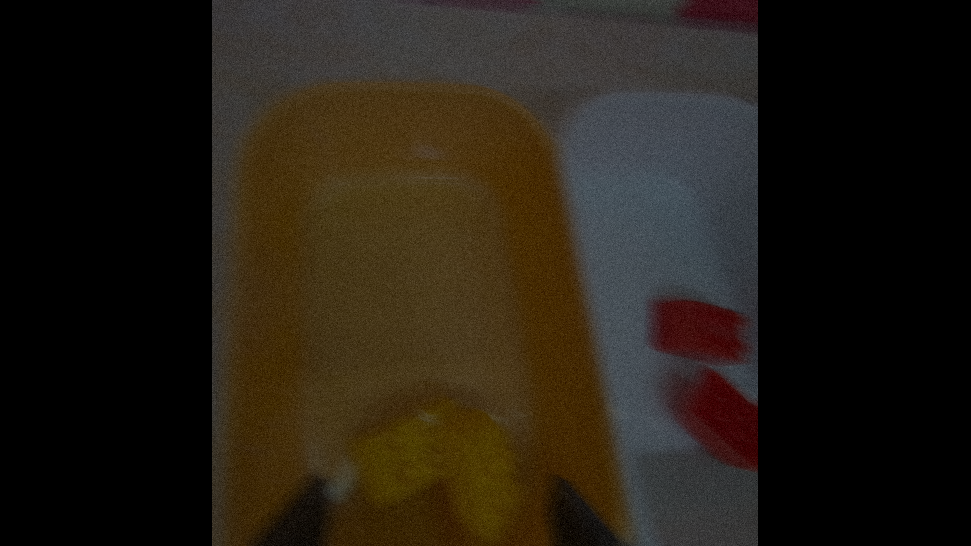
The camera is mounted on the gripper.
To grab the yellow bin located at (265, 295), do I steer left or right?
left
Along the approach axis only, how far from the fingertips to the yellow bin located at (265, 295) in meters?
about 0.092 metres
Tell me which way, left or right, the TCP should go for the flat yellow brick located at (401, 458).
left
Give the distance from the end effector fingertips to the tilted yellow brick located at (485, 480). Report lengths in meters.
about 0.083 metres
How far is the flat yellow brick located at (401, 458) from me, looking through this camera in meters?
about 0.178 metres
